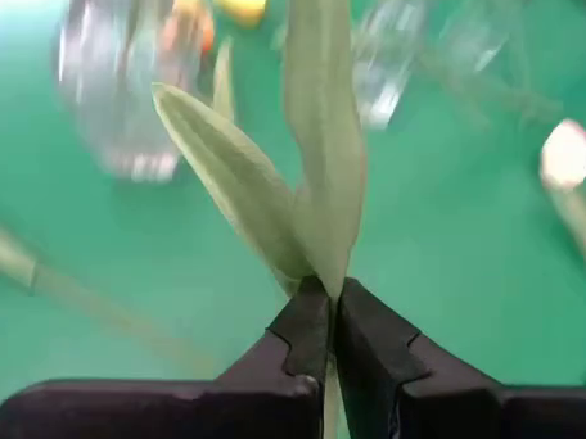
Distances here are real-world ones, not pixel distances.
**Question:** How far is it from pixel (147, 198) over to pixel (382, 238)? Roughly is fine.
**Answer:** 6 inches

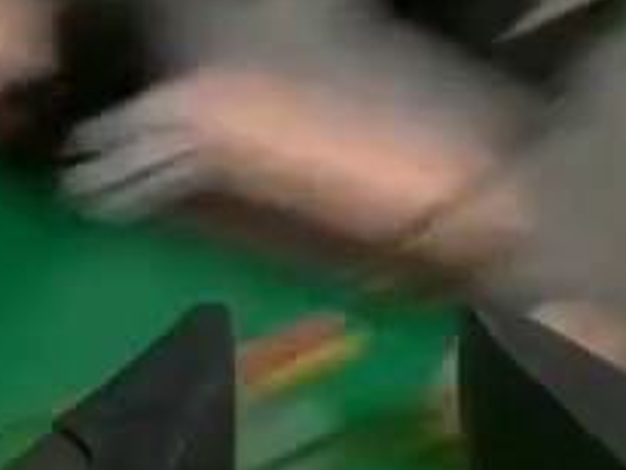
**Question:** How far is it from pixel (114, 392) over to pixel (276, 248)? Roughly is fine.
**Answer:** 25 inches

